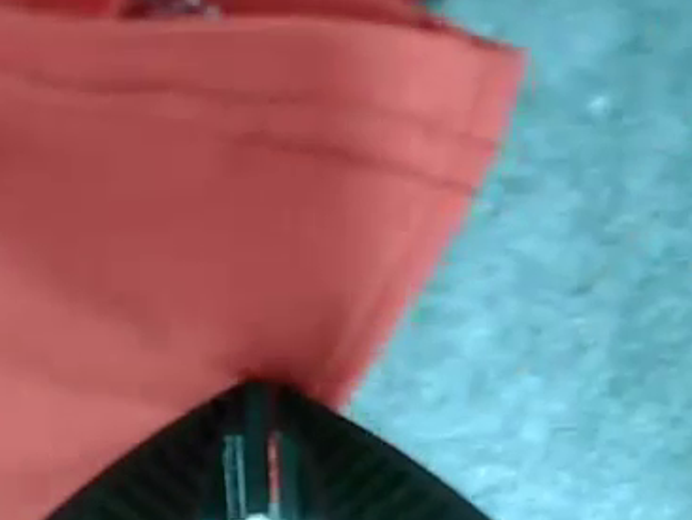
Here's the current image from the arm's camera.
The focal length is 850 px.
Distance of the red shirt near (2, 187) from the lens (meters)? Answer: roughly 0.121 m
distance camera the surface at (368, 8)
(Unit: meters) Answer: roughly 0.112 m
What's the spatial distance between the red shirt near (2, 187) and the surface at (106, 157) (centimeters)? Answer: roughly 1.6 cm
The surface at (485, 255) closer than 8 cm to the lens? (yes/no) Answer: no
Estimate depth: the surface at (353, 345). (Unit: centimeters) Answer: roughly 13.9 cm
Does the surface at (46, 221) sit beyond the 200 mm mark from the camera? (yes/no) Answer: no
